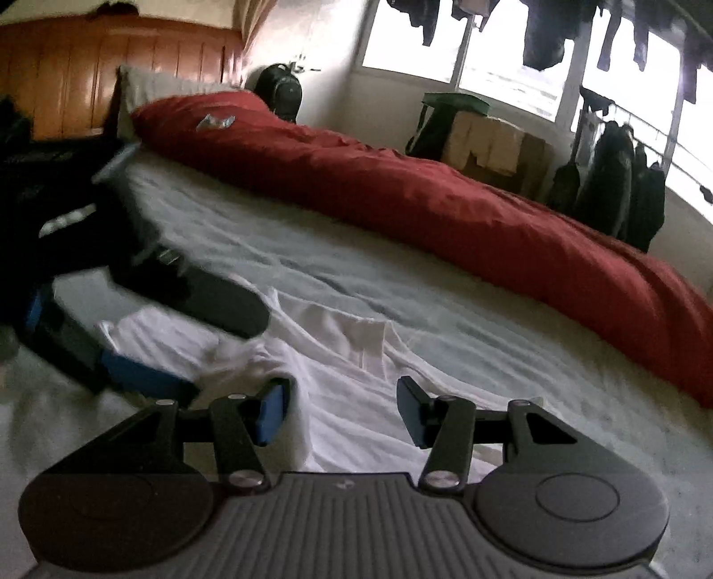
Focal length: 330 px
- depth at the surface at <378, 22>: 1806 mm
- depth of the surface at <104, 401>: 155 mm
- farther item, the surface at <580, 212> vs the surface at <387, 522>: The surface at <580, 212>
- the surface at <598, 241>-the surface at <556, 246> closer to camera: The surface at <556, 246>
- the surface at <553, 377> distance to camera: 290 mm
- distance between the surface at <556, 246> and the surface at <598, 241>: 248 mm
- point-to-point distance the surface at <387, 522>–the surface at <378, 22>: 2805 mm
